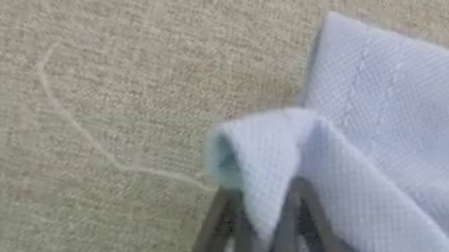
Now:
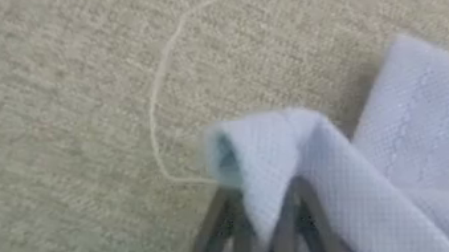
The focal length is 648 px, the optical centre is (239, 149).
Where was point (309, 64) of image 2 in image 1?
[151, 93]
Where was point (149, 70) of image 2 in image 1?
out of view
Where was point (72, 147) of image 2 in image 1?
out of view
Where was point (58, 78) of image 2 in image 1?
out of view
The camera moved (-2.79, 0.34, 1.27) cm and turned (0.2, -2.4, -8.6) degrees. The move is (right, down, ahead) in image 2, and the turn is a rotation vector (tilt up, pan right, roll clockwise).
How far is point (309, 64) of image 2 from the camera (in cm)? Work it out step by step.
Match in image 1: (151, 93)
Lens distortion: small
Without the rotation = (151, 93) rotated by (-0.2, 2.4, 8.6) degrees = (188, 85)
Disparity in x = 188 - 309 = -121 px
Pixels from centre = 188 - 239 = -51 px
Depth = (focal length * move right - pixels from centre * move ahead) / disparity = (648 * (-2.79) - (-51) * 1.27) / (-121) = (-1807.92 - (-64.77)) / (-121) = -1743.15 / (-121) = 14.4 cm
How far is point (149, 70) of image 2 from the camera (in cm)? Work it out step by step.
Match in image 1: out of view, so can't triangulate
Depth by eye: about 13.2 cm
